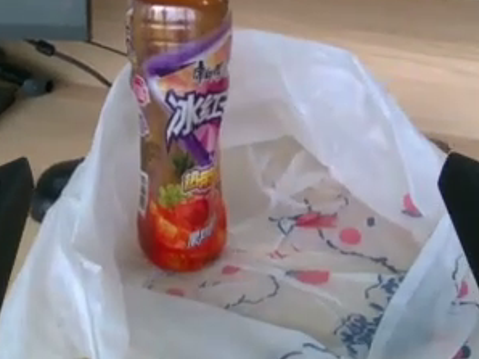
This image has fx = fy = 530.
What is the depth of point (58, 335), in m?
0.280
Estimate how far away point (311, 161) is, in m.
0.462
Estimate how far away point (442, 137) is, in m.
0.596
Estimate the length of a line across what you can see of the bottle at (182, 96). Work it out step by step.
Real size ≈ 5.8 cm
Opposite edges: (134, 96), (227, 96)
Apparent size = 227 − 134 = 93 px
